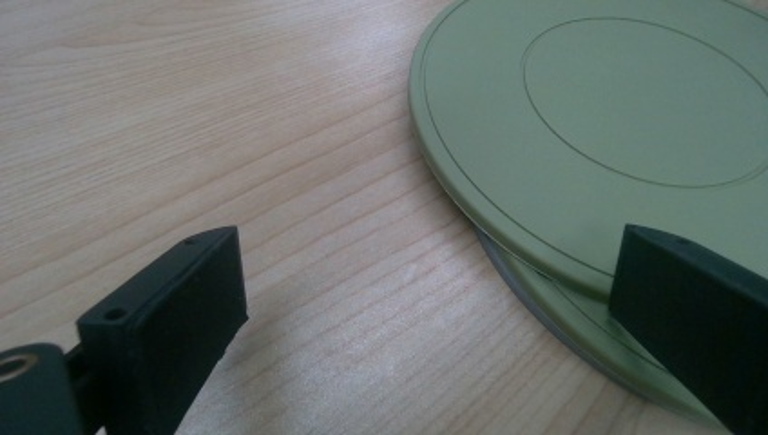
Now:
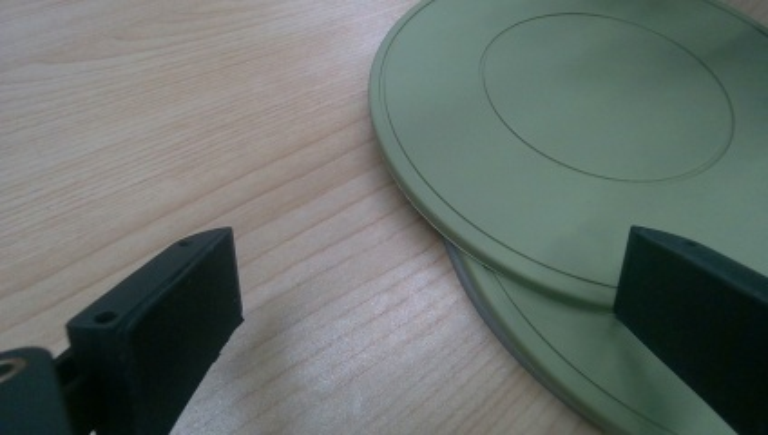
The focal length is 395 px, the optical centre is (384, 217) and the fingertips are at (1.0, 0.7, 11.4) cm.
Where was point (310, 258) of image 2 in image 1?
[339, 230]
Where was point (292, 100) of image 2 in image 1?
[315, 82]
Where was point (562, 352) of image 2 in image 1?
[592, 318]
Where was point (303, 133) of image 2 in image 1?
[327, 113]
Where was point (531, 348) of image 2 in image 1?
[561, 313]
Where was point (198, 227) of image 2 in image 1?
[227, 201]
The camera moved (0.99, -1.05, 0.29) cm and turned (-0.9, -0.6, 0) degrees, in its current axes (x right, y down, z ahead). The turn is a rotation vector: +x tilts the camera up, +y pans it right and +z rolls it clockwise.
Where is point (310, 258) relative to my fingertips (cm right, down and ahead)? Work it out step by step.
In image 1: (339, 230)
Lens distortion: small
With the camera's turn undone = (339, 230) rotated by (0.9, 0.6, 0) degrees = (343, 224)
Parallax in y = 224 - 258 = -34 px
Pixels from centre = 224 - 217 = 7 px
Depth = (focal length * move down - pixels from centre * move ahead) / parallax = (395 * (-1.05) - 7 * 0.29) / (-34) = (-414.75 - 2.03) / (-34) = -416.78 / (-34) = 12.3 cm
Right of the camera = (x - centre x) * depth / focal length = (310 - 384) * 12.3 / 395 = -2.3 cm
Down from the camera = (y - centre y) * depth / focal length = (258 - 217) * 12.3 / 395 = 1.3 cm
Offset = (right, down, depth) - fingertips = (-2.3, 1.3, 12.3) - (1.0, 0.7, 11.4) = (-3.3, 0.6, 0.9) cm
Between the fingers? maybe
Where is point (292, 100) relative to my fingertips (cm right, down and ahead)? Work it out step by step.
In image 1: (315, 82)
Lens distortion: small
With the camera's turn undone = (315, 82) rotated by (0.9, 0.6, 0) degrees = (319, 75)
Parallax in x = 319 - 292 = 27 px
Pixels from centre = 319 - 384 = -65 px
Depth = (focal length * move right - pixels from centre * move ahead) / parallax = (395 * 0.99 - (-65) * 0.29) / 27 = (391.05 - (-18.85)) / 27 = 409.9 / 27 = 15.2 cm
Right of the camera = (x - centre x) * depth / focal length = (292 - 384) * 15.2 / 395 = -3.5 cm
Down from the camera = (y - centre y) * depth / focal length = (100 - 217) * 15.2 / 395 = -4.5 cm
Offset = (right, down, depth) - fingertips = (-3.5, -4.5, 15.2) - (1.0, 0.7, 11.4) = (-4.5, -5.2, 3.8) cm
Between the fingers? no
